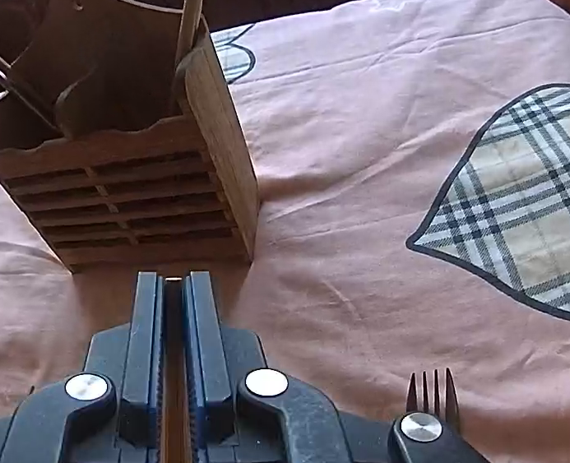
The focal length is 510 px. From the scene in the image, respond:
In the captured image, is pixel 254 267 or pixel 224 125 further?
pixel 254 267

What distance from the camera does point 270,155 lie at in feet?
1.29

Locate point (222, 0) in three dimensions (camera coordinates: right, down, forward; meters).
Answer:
(-0.161, -0.659, 1.338)

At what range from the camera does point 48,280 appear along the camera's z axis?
1.153 ft

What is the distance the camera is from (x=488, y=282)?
276 mm

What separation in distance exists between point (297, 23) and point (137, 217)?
349 millimetres

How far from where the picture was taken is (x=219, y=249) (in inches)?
12.70

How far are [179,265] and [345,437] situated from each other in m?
0.28

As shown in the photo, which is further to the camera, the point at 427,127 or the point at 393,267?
the point at 427,127

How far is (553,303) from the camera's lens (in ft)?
0.83

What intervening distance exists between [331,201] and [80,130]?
0.17 m

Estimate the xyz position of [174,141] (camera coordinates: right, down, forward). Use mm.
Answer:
(-57, -47, 257)

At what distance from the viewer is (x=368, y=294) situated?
29.3 centimetres

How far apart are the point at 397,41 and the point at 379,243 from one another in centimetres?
24.6

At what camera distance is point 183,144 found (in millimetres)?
258

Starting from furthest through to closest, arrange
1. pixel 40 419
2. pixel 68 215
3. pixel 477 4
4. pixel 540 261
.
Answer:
pixel 477 4
pixel 68 215
pixel 540 261
pixel 40 419

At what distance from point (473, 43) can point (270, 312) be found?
1.019ft

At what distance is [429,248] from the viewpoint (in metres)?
0.30

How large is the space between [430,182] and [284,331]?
14.1cm

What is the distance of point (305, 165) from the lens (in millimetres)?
374

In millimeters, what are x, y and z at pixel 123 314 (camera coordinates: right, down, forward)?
(-103, 56, 318)

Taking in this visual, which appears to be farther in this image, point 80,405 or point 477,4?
point 477,4

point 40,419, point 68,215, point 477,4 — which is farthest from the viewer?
point 477,4
